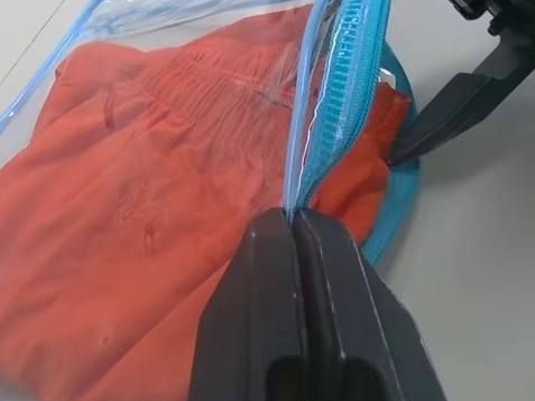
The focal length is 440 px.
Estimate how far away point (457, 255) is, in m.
0.165
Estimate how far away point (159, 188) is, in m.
0.178
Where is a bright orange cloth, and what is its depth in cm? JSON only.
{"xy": [92, 252], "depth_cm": 17.3}
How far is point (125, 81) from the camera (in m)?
0.209
